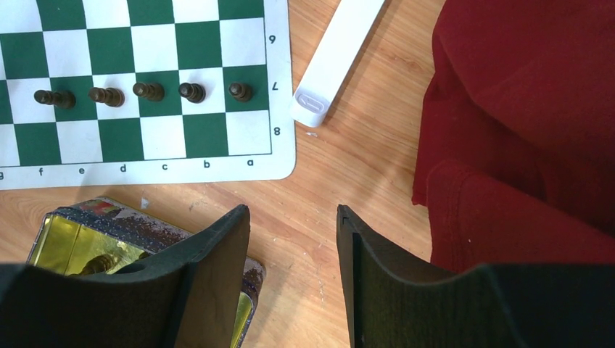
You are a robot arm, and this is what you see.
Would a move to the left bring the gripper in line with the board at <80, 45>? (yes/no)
Yes
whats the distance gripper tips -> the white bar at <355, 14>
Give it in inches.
6.5 inches in a straight line.
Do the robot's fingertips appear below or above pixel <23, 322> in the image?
In the image, the robot's fingertips are above pixel <23, 322>.
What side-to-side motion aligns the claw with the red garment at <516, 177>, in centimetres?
About 14.6 centimetres right.
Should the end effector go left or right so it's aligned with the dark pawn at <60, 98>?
My answer: left.
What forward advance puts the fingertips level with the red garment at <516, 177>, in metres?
0.049 metres in the pointing direction.
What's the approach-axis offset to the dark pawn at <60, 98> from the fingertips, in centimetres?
12.5 centimetres.
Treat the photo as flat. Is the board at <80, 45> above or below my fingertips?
The board at <80, 45> appears above the fingertips in the photo.
